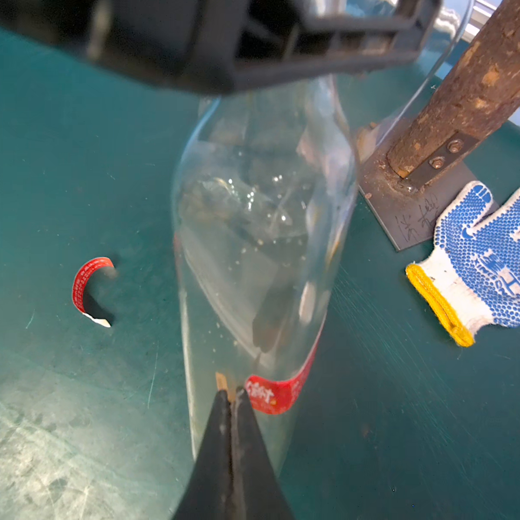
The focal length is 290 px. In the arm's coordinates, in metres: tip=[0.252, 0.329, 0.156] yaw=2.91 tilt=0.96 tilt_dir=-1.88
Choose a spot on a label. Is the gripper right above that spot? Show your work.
Label: pixel (99, 262)
Where the gripper would land: (206, 410)
Offset right in the image ≈ -0.098 m
Offset up in the image ≈ 0.106 m
Image right, in the arm's axes = (cos(yaw), sin(yaw)) = (cos(2.91), sin(2.91)) = (-0.973, 0.230)
Image up, in the arm's axes = (-sin(yaw), cos(yaw)) = (-0.230, -0.973)
Move = offset right * image right + offset up * image up = -0.098 * (-0.973, 0.230) + 0.106 * (-0.230, -0.973) = (0.071, -0.126) m
Target = tip + move = (0.252, 0.329) + (0.071, -0.126) = (0.323, 0.203) m
Length of the move = sqrt(0.071^2 + (-0.126)^2) = 0.145 m
Lined up (within 0.02 m)? 0.145 >= 0.02, so no
